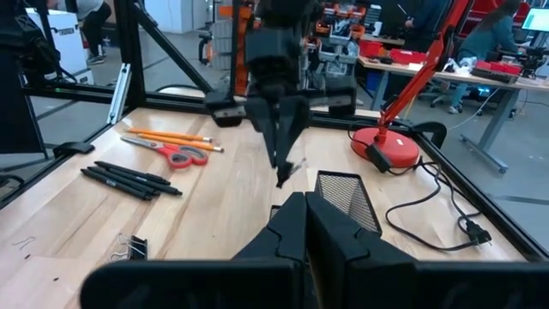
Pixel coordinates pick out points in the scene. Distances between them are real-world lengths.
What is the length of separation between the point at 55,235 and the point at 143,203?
107mm

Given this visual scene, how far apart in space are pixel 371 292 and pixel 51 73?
0.911 metres

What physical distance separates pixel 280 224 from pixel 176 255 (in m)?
0.305

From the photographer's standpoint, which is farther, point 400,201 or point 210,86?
point 210,86

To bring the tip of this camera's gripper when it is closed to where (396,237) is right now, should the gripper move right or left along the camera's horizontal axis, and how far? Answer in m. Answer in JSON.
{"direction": "right", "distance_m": 0.168}

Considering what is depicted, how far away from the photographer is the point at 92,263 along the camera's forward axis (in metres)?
0.313

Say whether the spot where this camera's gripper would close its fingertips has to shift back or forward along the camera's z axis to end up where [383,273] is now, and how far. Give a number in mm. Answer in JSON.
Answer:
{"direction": "back", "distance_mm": 67}

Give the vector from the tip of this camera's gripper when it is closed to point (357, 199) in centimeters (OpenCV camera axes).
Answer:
(8.5, 3.2, 21.4)

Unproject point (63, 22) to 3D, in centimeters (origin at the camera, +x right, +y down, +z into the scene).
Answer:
(-206.5, -129.7, 266.3)

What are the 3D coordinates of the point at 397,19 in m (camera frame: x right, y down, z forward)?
(1.379, -1.553, 3.116)

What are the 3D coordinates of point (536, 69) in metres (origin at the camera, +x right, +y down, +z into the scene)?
(2.385, -0.799, 2.515)

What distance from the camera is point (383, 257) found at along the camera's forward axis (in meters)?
0.057

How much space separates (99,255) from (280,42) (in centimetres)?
31.8

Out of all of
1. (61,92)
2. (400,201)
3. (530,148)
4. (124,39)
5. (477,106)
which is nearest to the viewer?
(400,201)

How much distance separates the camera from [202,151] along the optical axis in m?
0.556

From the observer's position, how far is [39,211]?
370mm

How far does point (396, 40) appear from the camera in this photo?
112.82 inches

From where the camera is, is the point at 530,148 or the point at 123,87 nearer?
the point at 123,87

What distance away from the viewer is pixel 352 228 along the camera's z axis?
72 millimetres

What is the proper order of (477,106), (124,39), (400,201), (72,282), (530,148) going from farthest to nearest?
(477,106), (530,148), (124,39), (400,201), (72,282)

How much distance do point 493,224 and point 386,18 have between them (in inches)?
132.32

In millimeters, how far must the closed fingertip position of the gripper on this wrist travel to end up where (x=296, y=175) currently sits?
410

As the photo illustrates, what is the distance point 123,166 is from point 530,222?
99.69 inches

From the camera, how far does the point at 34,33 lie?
643 millimetres

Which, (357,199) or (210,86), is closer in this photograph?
(357,199)

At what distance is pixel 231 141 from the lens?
607 mm

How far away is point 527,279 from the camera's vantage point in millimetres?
34
